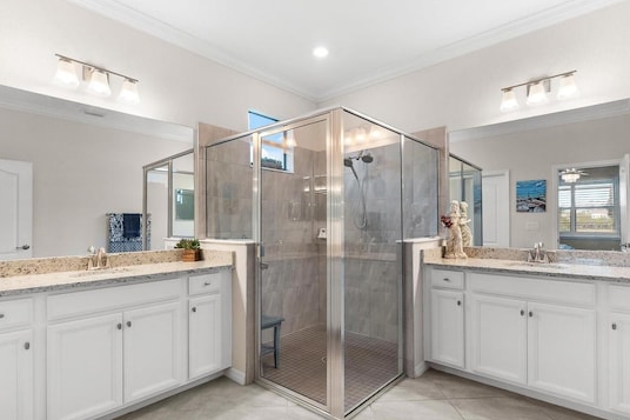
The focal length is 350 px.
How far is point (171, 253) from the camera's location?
9.75 ft

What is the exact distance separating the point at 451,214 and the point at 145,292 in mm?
2480

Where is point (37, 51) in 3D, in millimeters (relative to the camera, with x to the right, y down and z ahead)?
(-1816, -1035, 2421)

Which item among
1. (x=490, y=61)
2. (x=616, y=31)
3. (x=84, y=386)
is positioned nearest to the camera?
(x=84, y=386)

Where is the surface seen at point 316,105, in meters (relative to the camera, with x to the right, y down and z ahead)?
(0.03, -1.29, 4.40)

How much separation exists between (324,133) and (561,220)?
1.96m

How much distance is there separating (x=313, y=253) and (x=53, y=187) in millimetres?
1791

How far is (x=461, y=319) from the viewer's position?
265 centimetres

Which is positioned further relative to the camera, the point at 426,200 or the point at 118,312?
the point at 426,200

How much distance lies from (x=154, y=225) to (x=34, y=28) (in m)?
1.48

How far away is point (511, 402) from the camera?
90.7 inches

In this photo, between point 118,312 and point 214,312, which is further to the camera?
point 214,312

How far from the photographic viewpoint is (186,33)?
307cm

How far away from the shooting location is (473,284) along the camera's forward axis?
259 centimetres

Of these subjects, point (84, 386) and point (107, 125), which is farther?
point (107, 125)

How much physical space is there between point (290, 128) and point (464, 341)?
2097 mm

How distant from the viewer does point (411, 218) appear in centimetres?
295

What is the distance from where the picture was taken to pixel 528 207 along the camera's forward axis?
277 centimetres

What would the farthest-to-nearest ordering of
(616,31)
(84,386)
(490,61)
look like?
1. (490,61)
2. (616,31)
3. (84,386)

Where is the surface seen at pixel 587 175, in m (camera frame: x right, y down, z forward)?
(2.05, -0.25, 2.55)

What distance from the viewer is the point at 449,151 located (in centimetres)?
322

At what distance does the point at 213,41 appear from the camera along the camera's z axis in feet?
10.5

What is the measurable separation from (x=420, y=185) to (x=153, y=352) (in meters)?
2.44
